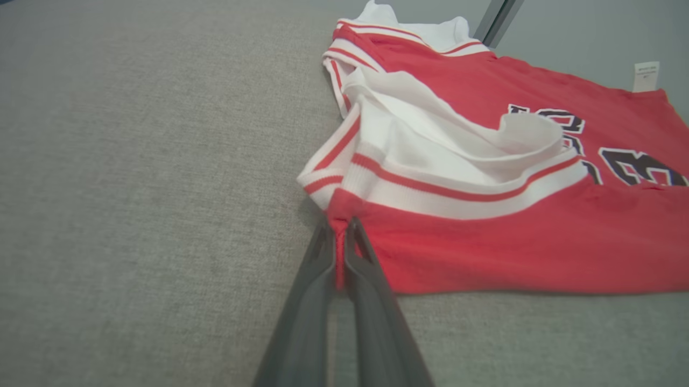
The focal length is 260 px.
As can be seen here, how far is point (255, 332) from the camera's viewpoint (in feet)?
0.314

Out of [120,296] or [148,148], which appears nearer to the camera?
[120,296]

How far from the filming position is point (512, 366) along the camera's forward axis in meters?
0.106

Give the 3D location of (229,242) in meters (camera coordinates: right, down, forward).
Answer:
(-0.048, 0.015, 0.109)

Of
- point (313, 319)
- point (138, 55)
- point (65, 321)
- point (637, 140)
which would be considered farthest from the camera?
point (637, 140)

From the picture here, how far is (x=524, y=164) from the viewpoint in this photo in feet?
0.452

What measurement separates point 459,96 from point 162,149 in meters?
0.196

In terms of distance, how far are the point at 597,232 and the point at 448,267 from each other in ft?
0.314

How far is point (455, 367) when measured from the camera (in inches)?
4.00

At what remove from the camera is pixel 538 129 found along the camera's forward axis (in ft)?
0.480

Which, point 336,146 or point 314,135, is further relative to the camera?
point 314,135

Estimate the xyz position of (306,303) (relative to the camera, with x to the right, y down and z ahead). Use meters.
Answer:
(-0.010, 0.024, 0.067)

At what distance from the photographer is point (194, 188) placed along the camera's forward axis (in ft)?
0.390

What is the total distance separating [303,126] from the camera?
0.151m

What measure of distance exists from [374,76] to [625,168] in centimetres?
20.1

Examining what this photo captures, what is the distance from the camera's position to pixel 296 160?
0.136 meters

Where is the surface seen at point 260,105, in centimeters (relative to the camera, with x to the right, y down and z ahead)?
(-5.0, -6.1, 15.6)

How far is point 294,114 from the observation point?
156mm

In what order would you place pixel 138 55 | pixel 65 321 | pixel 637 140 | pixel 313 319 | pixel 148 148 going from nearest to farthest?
pixel 313 319 < pixel 65 321 < pixel 148 148 < pixel 138 55 < pixel 637 140

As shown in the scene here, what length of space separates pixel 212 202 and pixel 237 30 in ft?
0.574

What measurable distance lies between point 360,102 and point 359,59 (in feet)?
0.225

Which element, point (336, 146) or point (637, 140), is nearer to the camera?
point (336, 146)

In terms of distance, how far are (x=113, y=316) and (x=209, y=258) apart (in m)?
0.036
